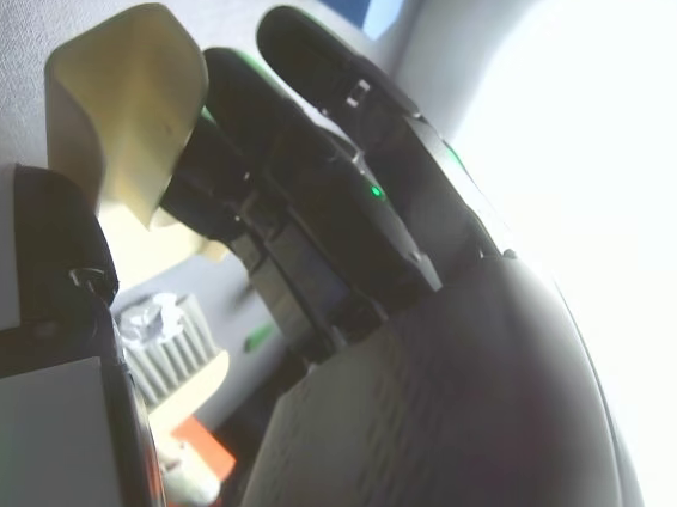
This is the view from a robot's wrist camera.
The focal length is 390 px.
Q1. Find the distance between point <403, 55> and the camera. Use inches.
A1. 13.9 in.

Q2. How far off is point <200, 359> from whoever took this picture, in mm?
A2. 345 mm.

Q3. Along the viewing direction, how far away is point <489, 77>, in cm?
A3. 32.6 cm.

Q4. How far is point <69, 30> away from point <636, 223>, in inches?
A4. 15.6 in.

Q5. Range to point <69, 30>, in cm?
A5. 13.0 cm.

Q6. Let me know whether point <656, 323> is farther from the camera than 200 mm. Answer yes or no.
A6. Yes.

